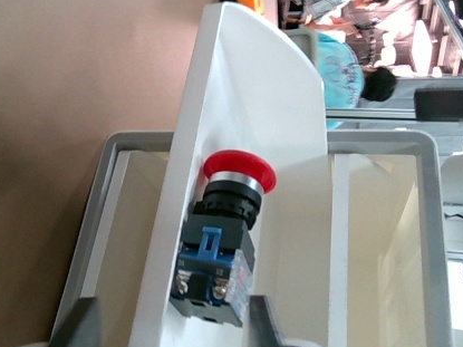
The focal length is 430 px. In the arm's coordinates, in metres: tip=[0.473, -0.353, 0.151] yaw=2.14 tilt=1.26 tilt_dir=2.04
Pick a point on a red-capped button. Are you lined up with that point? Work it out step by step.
Red-capped button: pixel (239, 161)
Spot straight below the gripper: (159, 315)
Offset right in the image ≈ 0.068 m
Offset up in the image ≈ 0.048 m
Image right, in the arm's axes = (cos(yaw), sin(yaw)) = (cos(2.14), sin(2.14)) = (-0.539, 0.842)
Image up, in the arm's axes = (-sin(yaw), cos(yaw)) = (-0.842, -0.539)
Move = offset right × image right + offset up × image up = 0.068 × (-0.539, 0.842) + 0.048 × (-0.842, -0.539) = (-0.077, 0.031) m
Goal = tip + move = (0.473, -0.353) + (-0.077, 0.031) = (0.396, -0.322) m
Length of the move = √((-0.077)² + 0.031²) = 0.083 m
Lined up (within 0.02 m)? 0.083 ≥ 0.02, so no
